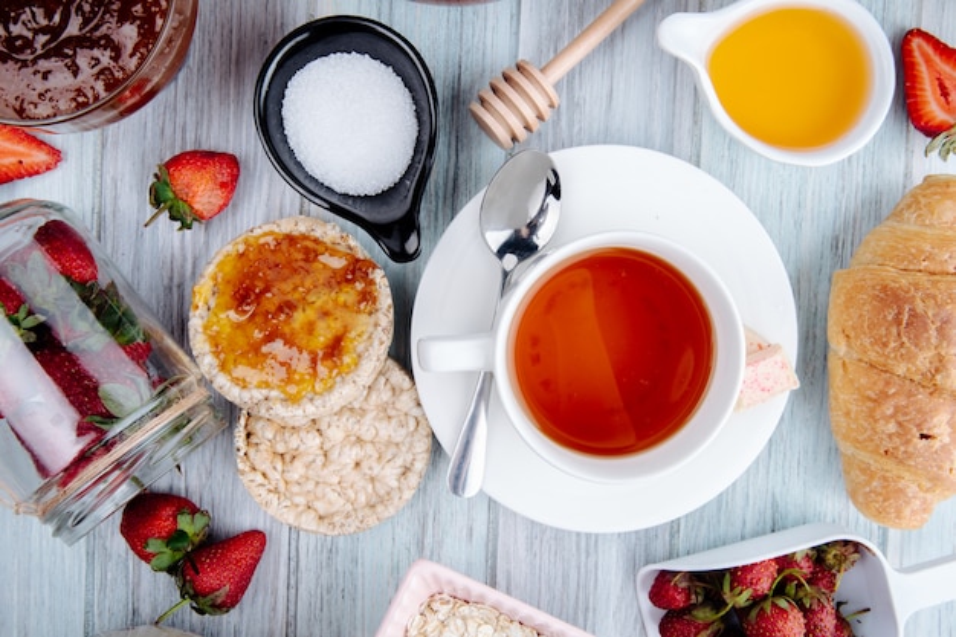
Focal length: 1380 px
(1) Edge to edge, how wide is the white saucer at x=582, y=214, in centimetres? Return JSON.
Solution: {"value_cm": 15.0}
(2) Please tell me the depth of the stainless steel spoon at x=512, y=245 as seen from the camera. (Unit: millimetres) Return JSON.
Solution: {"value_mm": 529}
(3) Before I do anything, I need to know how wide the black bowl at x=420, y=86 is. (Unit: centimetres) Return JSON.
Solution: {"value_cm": 6.8}
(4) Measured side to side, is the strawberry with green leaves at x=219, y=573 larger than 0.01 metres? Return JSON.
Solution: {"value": true}
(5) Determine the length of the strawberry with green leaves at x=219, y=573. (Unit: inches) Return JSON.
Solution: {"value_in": 2.3}
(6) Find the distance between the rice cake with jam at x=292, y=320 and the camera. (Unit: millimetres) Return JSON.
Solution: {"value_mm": 538}
